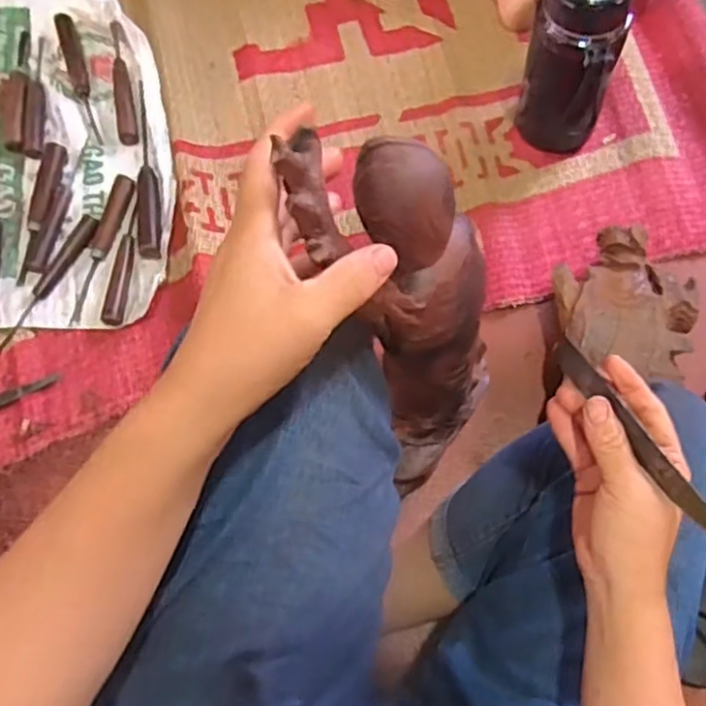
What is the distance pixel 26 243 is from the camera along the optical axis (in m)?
0.813

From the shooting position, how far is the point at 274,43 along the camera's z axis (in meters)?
0.892

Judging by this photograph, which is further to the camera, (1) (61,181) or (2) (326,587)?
(1) (61,181)

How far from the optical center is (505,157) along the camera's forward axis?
0.800 metres

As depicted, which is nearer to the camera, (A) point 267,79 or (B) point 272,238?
(B) point 272,238

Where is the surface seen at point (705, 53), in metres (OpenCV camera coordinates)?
(0.438, -0.368, 0.785)

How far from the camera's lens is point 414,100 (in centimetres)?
84.7

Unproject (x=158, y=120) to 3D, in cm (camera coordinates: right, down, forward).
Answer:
(-21.9, -27.0, 84.7)

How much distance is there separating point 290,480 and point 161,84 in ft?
2.134

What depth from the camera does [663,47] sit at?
0.825 m

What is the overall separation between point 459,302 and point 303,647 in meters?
0.225

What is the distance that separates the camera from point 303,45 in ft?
2.925

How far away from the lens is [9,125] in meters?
0.868

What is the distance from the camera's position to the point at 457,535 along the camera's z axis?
517 millimetres

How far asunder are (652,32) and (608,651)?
797mm

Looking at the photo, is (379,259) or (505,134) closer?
(379,259)

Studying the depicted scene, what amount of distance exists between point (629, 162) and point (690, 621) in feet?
1.823

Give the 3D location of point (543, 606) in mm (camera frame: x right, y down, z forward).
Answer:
(135, 179, 438)

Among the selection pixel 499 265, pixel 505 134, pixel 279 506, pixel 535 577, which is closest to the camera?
pixel 279 506

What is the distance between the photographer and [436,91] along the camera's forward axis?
0.851m

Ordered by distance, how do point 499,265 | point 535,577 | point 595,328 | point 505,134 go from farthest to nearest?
1. point 505,134
2. point 499,265
3. point 595,328
4. point 535,577

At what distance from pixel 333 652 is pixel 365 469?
11.8 centimetres

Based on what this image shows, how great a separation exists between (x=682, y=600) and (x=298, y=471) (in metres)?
0.289
